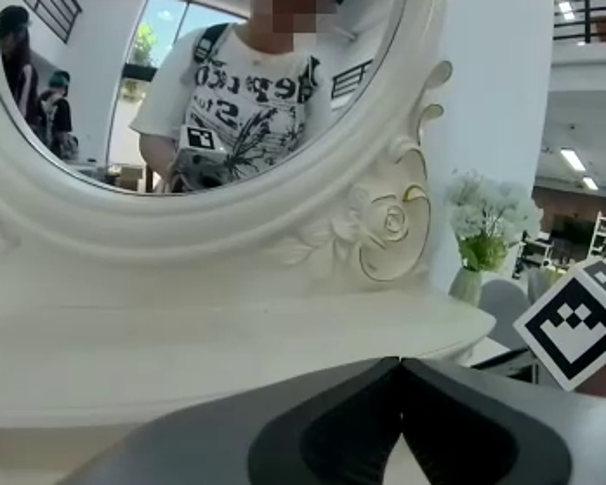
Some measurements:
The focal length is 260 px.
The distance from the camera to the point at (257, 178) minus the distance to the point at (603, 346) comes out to 15.2cm.
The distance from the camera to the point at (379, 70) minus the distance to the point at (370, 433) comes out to 17.4cm.
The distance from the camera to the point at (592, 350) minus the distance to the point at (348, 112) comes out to -16.2cm.
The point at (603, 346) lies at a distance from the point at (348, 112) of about 30.2cm.
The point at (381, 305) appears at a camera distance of 30.2cm.
